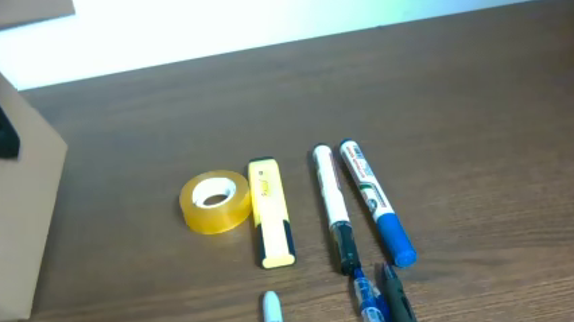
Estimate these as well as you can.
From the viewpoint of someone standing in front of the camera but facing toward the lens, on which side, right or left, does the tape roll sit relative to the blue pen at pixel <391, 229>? right
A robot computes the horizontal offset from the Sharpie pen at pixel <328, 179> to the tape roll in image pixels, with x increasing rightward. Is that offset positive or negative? negative
